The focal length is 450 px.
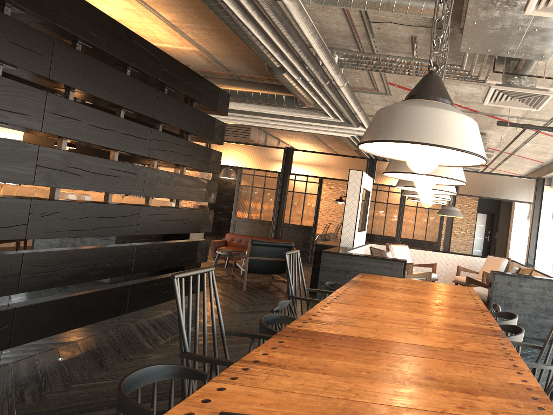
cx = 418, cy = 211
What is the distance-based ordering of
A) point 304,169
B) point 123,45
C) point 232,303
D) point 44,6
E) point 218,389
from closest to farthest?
point 218,389, point 44,6, point 123,45, point 232,303, point 304,169

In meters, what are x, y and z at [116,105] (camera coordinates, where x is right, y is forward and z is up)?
(-2.65, 3.94, 0.94)

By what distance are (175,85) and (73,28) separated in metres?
1.36

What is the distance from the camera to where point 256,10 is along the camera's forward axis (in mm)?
3235

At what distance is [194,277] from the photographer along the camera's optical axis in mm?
5609

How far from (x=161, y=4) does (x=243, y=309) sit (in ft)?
11.6

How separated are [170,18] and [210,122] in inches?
52.1

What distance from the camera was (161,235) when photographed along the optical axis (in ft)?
16.0

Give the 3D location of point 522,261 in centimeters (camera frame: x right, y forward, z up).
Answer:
(218, 944, -104)

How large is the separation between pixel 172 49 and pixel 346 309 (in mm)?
4590

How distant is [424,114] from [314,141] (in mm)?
10876

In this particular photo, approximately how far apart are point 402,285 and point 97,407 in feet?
7.57

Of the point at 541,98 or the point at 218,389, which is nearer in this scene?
the point at 218,389

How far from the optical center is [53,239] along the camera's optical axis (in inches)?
137

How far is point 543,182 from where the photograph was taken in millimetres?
10377

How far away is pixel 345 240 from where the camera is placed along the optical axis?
7.40m

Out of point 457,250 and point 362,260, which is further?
point 457,250

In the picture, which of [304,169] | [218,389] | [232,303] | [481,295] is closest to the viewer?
[218,389]

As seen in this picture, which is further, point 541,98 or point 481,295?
point 481,295

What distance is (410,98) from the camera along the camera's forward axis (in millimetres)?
1201

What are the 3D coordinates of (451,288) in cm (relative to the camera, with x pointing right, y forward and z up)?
(31, 429, -73)

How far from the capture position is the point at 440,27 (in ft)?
13.0

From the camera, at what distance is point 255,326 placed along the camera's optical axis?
197 inches
